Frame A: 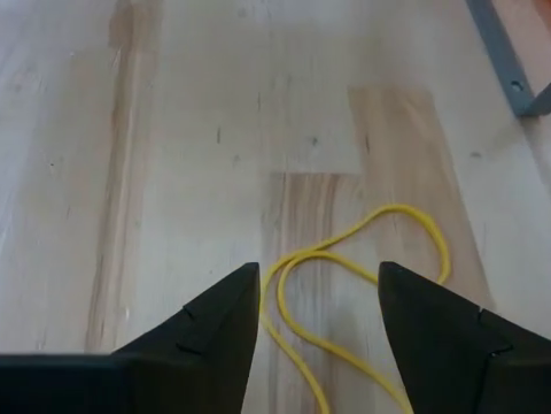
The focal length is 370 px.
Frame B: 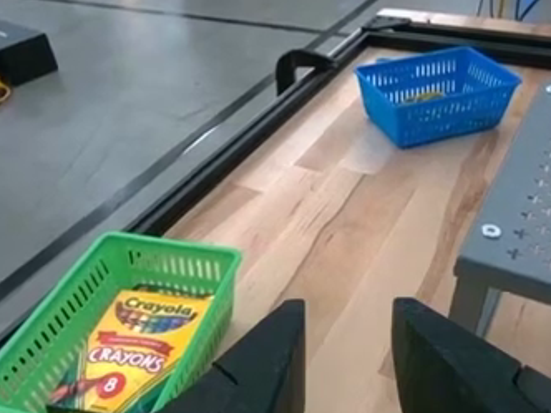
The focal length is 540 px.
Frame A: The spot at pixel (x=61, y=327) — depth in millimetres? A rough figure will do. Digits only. 120
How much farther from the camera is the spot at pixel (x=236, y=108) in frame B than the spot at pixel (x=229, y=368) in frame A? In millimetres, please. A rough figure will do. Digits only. 2482
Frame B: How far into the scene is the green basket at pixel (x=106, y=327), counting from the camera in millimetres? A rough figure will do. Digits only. 363
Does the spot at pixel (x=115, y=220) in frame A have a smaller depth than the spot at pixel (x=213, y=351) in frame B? Yes.
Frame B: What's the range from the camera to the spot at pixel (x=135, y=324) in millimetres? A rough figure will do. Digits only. 364
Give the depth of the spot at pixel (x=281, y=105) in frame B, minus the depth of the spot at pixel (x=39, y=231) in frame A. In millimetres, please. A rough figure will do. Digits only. 521
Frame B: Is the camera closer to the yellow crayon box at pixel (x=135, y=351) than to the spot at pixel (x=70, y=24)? Yes.
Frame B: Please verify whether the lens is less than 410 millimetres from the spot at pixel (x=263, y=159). No.
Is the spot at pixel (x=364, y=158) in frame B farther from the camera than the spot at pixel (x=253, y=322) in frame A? Yes.
